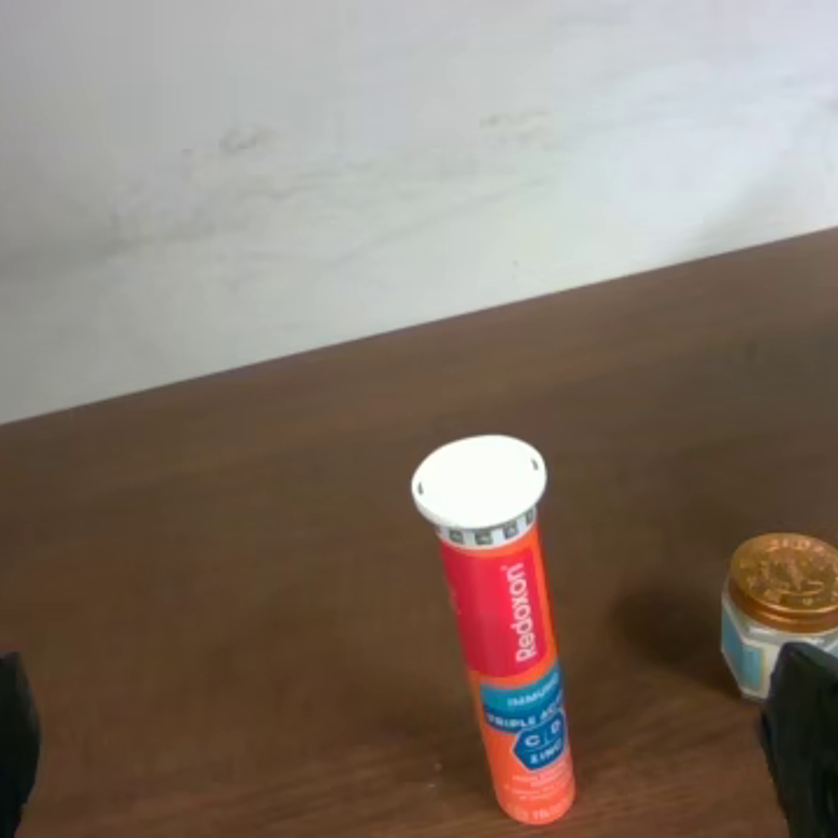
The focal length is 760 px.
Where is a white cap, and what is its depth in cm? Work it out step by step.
Location: (480, 478)
Endpoints: (413, 483), (545, 483)
Size in pixels = 545 - 413 = 132 px
Physical size ≈ 3.2 cm
Depth = focal length * physical size / size in pixels = 760 * 3.2 / 132 = 18.4 cm
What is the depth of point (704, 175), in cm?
59.2
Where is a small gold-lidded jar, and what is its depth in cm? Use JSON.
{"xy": [790, 601], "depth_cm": 24.0}
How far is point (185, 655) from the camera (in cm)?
35.1
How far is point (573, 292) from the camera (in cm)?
62.0
